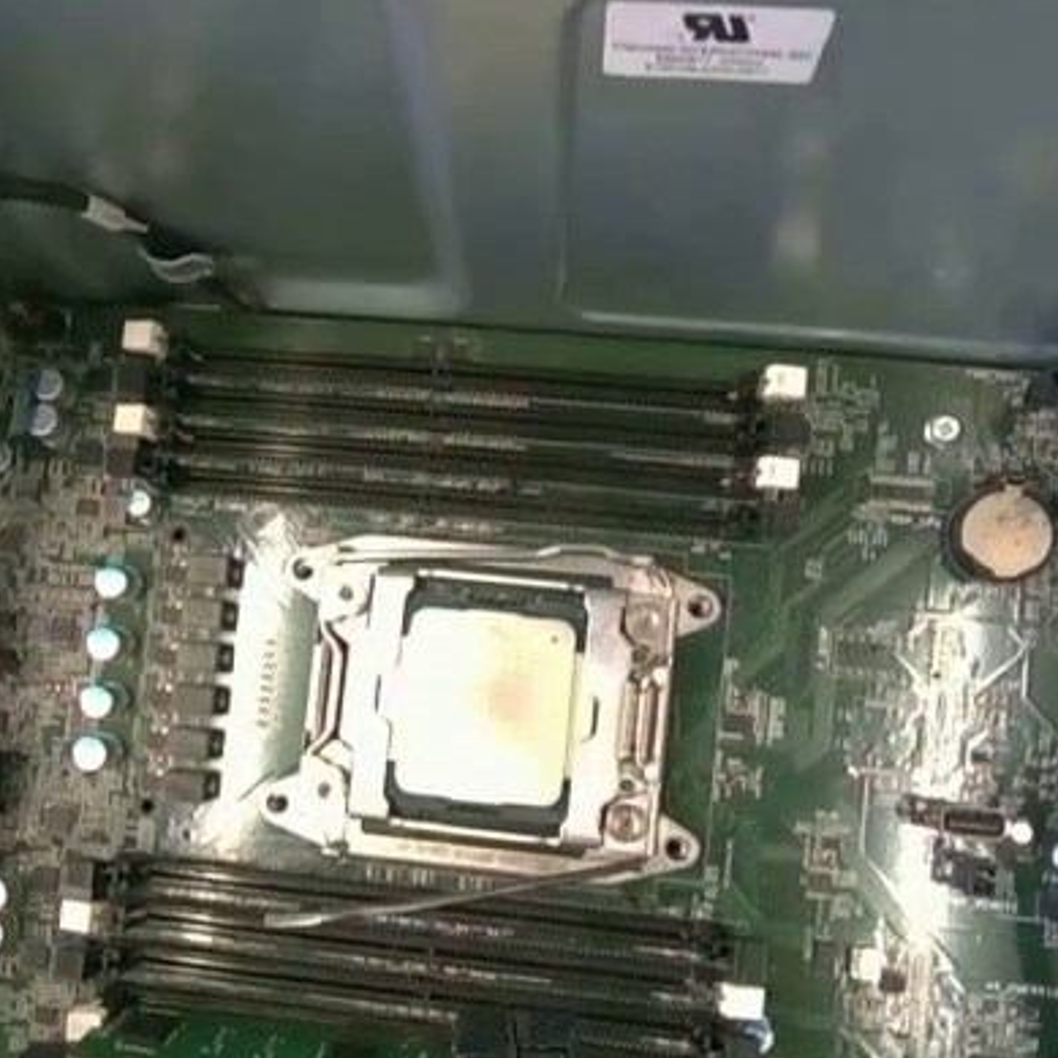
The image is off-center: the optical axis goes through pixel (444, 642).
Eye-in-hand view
With axes x right, y up, z backward, give the vector in centimetres that goes from the camera to the round coin battery.
(12.5, 2.5, -24.2)
In centimetres, what is the displacement from the camera's optical center to the thin metal lever? Use the axes x right, y up, z backward.
(-1.1, -6.1, -25.1)
